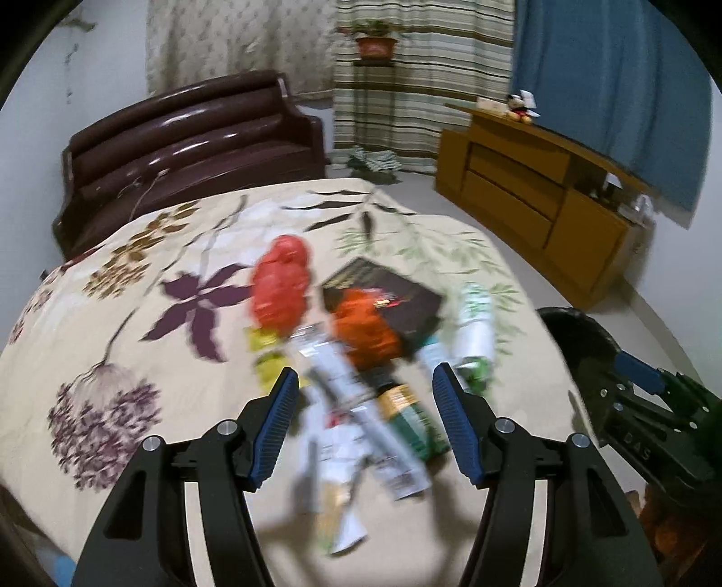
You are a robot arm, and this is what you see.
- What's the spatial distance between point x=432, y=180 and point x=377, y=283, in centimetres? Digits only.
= 217.1
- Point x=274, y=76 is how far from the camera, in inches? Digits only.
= 61.7
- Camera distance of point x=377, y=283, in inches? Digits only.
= 8.9
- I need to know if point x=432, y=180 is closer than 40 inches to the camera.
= no
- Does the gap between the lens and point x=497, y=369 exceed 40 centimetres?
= no
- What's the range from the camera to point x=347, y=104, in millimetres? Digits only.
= 1843
